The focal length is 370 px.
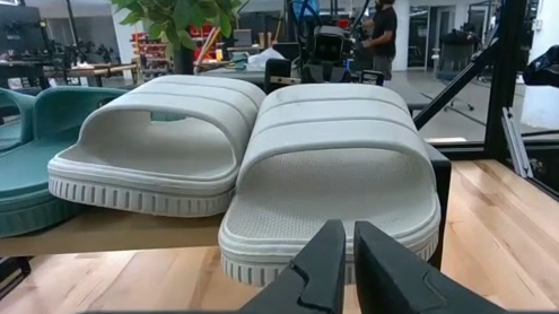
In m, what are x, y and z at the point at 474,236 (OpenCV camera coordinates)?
(0.271, 0.110, 0.478)

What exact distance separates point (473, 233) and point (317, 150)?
0.427 m

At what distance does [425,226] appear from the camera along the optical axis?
15.6cm

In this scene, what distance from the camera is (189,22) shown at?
2.048ft

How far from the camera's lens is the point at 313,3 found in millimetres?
626

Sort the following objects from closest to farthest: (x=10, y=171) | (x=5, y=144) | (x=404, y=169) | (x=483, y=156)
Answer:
1. (x=404, y=169)
2. (x=10, y=171)
3. (x=5, y=144)
4. (x=483, y=156)

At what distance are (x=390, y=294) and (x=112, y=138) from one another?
206 millimetres

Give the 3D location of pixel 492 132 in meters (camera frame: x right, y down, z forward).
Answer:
(0.465, -0.053, 0.756)

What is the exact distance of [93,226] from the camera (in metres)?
0.211

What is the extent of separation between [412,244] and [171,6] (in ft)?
1.895

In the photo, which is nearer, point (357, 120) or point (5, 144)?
point (357, 120)

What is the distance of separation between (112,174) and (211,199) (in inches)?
1.99

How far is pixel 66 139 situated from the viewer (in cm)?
32.8

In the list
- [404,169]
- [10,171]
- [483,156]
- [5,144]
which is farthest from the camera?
[483,156]

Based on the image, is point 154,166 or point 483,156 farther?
point 483,156

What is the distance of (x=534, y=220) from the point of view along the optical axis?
50.0 cm

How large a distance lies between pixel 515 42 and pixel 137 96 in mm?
726

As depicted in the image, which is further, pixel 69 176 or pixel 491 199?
pixel 491 199

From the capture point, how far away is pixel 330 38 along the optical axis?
0.551 m

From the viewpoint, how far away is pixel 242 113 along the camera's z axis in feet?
0.744

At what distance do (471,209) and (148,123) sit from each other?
507 millimetres

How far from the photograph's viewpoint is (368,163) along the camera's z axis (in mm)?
170

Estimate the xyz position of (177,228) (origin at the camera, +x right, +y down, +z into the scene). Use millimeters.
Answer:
(-53, 38, 198)
